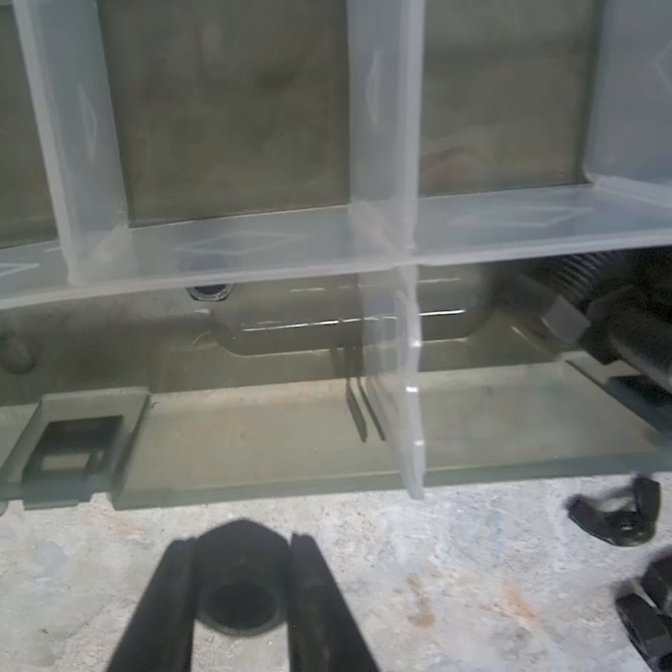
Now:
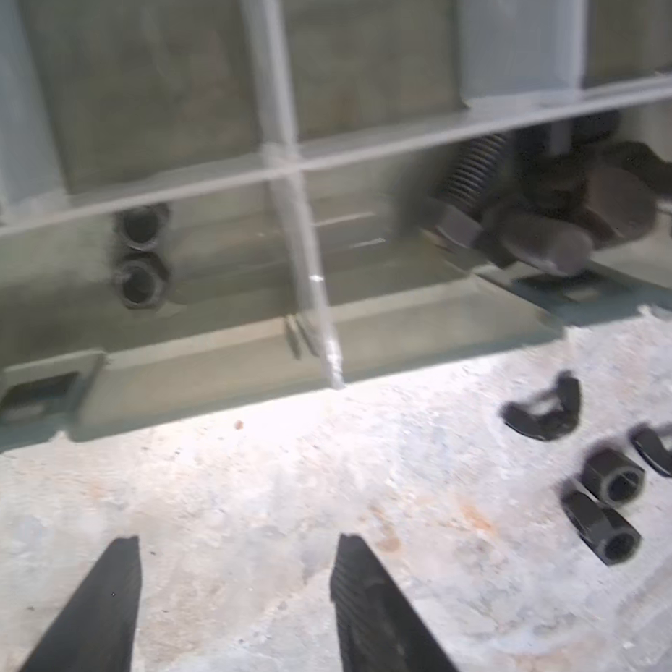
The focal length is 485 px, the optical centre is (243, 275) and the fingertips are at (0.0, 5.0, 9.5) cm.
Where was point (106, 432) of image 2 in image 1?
[148, 499]
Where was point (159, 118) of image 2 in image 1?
[239, 154]
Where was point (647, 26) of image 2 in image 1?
out of view
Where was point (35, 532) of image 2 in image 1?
[56, 558]
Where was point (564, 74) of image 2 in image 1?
out of view
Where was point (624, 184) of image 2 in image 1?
out of view
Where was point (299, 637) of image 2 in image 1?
out of view
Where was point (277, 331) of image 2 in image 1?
[337, 394]
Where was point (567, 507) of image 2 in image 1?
[621, 609]
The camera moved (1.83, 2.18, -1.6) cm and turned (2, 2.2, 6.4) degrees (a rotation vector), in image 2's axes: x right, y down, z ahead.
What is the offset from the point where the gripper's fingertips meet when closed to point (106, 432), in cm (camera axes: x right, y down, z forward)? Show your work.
In image 1: (148, 499)
Lens distortion: small
Corrected for the turn = (148, 499) rotated by (-2, -2.2, -6.4) degrees = (154, 532)
Parallax in y = 532 - 432 = 100 px
Pixels from centre = 532 - 275 = 257 px
Depth = (focal length · move down - pixels from centre · move ahead) / parallax = (485 · 2.18 - 257 · (-1.6)) / 100 = (1057.3 - (-411.2)) / 100 = 1468.5 / 100 = 14.7 cm
Right of the camera ≈ -4.1 cm
Down from the camera ≈ 4.4 cm
Offset = (right, down, depth) - fingertips = (-4.1, 4.4, 14.7) - (0.0, 5.0, 9.5) = (-4.1, -0.6, 5.2) cm
Between the fingers? no
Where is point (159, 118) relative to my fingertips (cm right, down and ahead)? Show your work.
In image 1: (239, 154)
Lens distortion: small
Corrected for the turn = (239, 154) rotated by (-2, -2.2, -6.4) degrees = (208, 174)
Parallax in y = 174 - 118 = 56 px
Pixels from centre = 174 - 275 = -101 px
Depth = (focal length · move down - pixels from centre · move ahead) / parallax = (485 · 2.18 - (-101) · (-1.6)) / 56 = (1057.3 - 161.6) / 56 = 895.7 / 56 = 16.0 cm
Right of the camera ≈ -2.8 cm
Down from the camera ≈ -4.9 cm
Offset = (right, down, depth) - fingertips = (-2.8, -4.9, 16.0) - (0.0, 5.0, 9.5) = (-2.8, -9.9, 6.5) cm
Between the fingers? no
